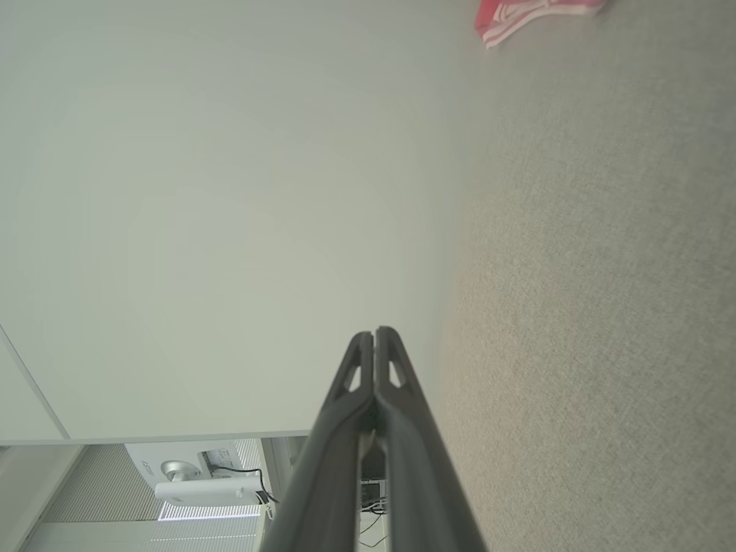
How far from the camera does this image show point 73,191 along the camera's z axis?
64.8cm

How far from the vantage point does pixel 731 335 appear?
0.375 feet

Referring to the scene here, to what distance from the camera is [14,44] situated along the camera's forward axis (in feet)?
1.775

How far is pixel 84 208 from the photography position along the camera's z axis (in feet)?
2.173

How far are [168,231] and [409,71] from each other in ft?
1.654

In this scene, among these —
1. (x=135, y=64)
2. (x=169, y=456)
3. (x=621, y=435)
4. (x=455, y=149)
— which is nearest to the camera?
(x=621, y=435)

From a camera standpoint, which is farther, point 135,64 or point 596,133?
point 135,64

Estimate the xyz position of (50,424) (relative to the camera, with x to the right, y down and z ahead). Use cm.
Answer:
(-73.6, 34.2, 83.8)

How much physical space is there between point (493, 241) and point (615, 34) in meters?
0.171

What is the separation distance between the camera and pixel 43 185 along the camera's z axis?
637mm

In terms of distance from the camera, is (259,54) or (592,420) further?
(259,54)

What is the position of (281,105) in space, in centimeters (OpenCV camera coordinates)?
(-13.6, -26.9, 62.1)

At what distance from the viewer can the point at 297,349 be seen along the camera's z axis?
86.9cm

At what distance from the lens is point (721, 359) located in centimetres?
11.8

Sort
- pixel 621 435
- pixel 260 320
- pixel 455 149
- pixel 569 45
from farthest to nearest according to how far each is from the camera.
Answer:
1. pixel 260 320
2. pixel 455 149
3. pixel 569 45
4. pixel 621 435

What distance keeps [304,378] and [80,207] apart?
56.2cm

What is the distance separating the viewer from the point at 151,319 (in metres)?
0.780

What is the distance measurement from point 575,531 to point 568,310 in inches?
4.92

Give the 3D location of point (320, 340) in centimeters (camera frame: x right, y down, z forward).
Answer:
(-10.9, 15.0, 86.2)

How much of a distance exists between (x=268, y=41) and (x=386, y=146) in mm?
236

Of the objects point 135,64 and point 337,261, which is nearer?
point 135,64

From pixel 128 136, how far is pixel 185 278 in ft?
0.888

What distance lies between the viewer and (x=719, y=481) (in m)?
0.117
